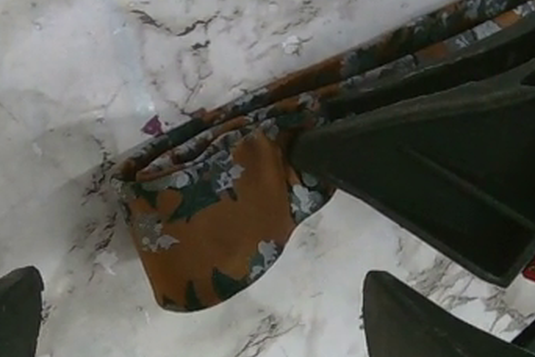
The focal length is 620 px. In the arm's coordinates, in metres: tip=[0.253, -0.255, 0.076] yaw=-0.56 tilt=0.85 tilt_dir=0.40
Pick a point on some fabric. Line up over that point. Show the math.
Fabric: pixel (215, 199)
Where the gripper would land: (159, 261)
Offset right in the image: about 0.016 m
Offset up in the image: about 0.016 m
Image right, in the arm's axes = (cos(yaw), sin(yaw)) = (cos(-0.56), sin(-0.56)) = (0.847, -0.531)
Image up, in the arm's axes = (-sin(yaw), cos(yaw)) = (0.531, 0.847)
Move = offset right * image right + offset up * image up = 0.016 * (0.847, -0.531) + 0.016 * (0.531, 0.847) = (0.022, 0.005) m
Target = tip + move = (0.253, -0.255) + (0.022, 0.005) = (0.275, -0.250) m
Distance to move = sqrt(0.022^2 + 0.005^2) = 0.023 m
Lined up already (within 0.02 m)? 0.023 >= 0.02, so no
